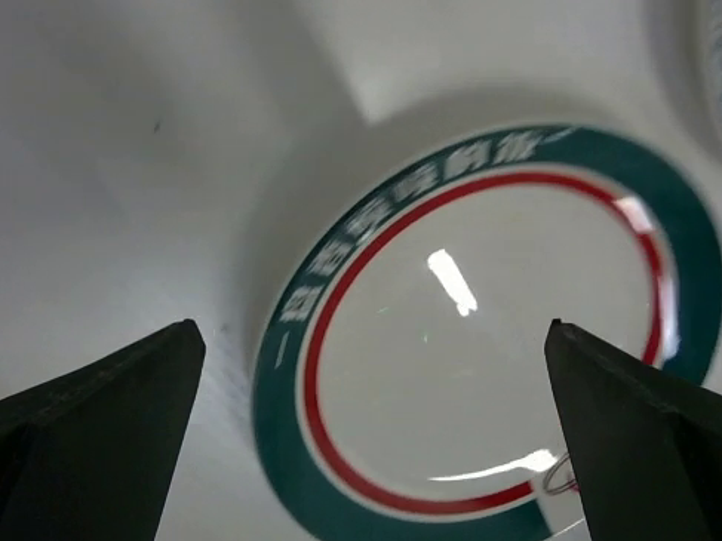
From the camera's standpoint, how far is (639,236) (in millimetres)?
229

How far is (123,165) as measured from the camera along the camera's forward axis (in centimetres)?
17.6

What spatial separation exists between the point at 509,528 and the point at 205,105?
0.733ft

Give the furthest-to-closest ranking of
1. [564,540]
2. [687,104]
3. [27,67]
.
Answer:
[564,540] > [687,104] > [27,67]

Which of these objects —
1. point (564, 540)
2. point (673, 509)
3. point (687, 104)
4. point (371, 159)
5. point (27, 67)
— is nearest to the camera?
point (673, 509)

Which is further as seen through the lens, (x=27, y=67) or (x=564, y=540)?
(x=564, y=540)

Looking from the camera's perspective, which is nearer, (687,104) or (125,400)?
(125,400)

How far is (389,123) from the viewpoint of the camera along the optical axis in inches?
7.47

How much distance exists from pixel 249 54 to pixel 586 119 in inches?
4.75

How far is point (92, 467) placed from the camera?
9.8 centimetres

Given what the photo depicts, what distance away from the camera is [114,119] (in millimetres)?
170

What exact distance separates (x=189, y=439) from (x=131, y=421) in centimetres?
11.8

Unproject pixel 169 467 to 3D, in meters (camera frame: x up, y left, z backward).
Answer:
(-0.043, 0.042, -0.130)

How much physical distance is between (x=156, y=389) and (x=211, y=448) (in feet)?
0.370

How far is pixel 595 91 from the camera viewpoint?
203 mm

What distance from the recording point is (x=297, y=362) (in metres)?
0.207

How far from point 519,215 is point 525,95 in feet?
0.145

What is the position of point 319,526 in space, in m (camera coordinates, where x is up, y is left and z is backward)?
(-0.102, 0.016, -0.233)

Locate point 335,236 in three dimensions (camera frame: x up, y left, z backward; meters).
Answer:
(0.011, 0.008, -0.185)

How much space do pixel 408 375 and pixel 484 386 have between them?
0.117ft

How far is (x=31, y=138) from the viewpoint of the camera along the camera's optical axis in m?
0.167

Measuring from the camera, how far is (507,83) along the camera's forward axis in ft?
0.635

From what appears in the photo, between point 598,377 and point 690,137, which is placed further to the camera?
point 690,137
